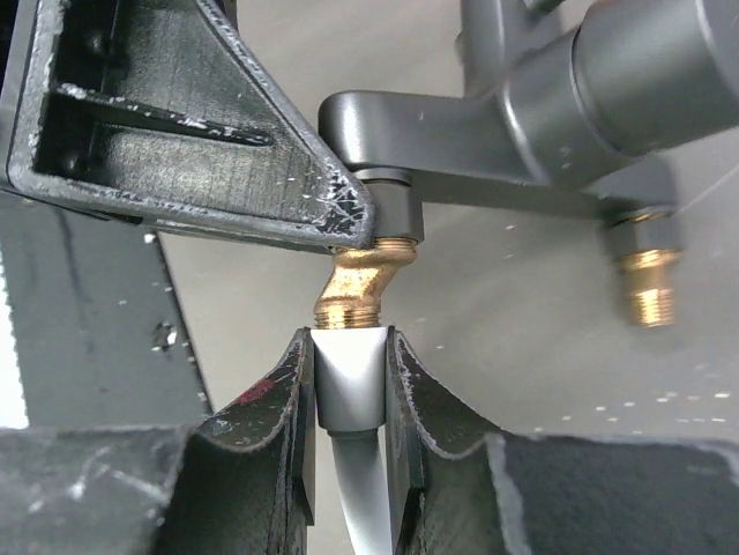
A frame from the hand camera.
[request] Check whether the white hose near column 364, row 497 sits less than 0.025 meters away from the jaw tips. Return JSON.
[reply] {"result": false}
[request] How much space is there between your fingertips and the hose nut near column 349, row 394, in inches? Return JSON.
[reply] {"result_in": 1.1}
